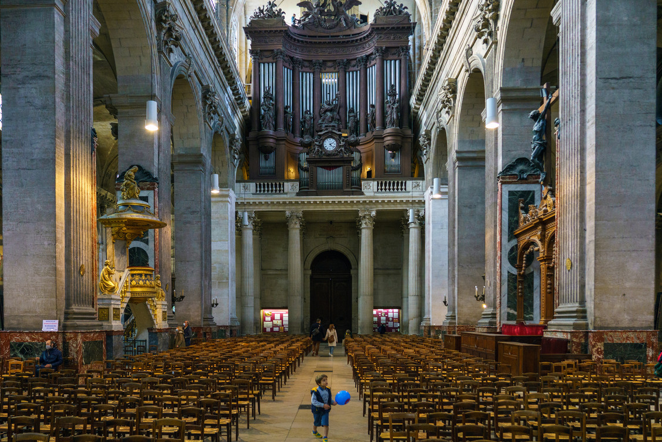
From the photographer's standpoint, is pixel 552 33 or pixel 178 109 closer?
pixel 552 33

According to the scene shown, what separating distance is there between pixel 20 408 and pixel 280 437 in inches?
146

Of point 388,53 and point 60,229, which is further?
point 388,53

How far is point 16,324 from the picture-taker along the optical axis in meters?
15.2

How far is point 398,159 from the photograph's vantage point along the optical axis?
4565 centimetres

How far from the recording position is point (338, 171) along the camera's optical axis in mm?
44980

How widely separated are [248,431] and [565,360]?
22.9ft

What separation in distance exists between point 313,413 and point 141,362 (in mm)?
6832

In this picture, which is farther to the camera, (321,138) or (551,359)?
(321,138)

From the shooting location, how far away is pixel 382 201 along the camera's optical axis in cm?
4395

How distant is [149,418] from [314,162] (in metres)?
35.3

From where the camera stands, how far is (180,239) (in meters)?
30.6

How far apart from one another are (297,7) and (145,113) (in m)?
31.7

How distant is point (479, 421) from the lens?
9.95 metres

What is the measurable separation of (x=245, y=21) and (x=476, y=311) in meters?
30.7

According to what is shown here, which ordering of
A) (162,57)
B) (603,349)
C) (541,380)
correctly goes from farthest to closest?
(162,57), (603,349), (541,380)

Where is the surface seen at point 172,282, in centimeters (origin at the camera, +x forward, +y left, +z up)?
(3217, 711, -276)

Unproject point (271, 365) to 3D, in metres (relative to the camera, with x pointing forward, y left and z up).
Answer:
(16.35, 1.37, -3.30)

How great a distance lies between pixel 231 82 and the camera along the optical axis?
128 feet

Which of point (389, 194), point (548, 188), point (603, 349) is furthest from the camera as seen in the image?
point (389, 194)

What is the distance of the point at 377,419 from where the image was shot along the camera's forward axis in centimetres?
986

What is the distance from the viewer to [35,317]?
15250 mm

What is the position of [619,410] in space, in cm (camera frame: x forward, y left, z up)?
(1099, -443, -291)
